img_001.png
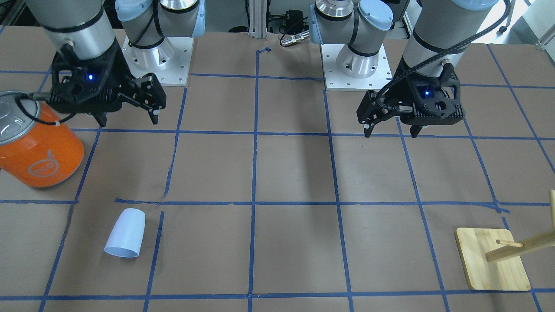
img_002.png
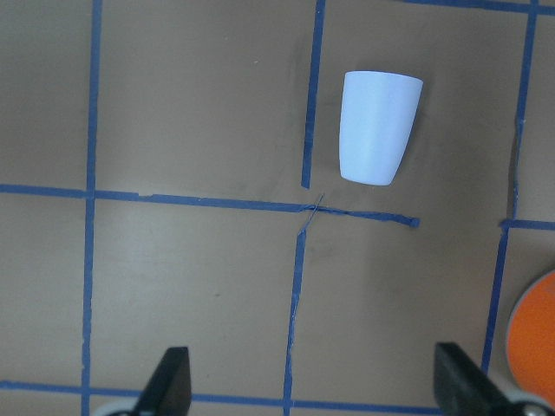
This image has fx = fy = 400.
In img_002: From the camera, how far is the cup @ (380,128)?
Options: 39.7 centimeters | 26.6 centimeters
39.7 centimeters

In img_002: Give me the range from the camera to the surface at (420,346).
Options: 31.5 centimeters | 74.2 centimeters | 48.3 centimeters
48.3 centimeters

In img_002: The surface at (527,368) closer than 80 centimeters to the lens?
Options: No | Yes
Yes

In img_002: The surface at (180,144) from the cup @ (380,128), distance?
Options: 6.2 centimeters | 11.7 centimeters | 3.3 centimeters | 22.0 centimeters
22.0 centimeters

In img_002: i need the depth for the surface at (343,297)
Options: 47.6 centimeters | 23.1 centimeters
47.6 centimeters

